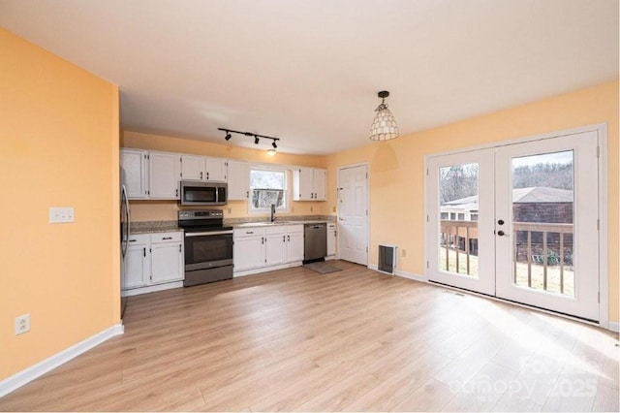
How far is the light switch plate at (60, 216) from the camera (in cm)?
213.5
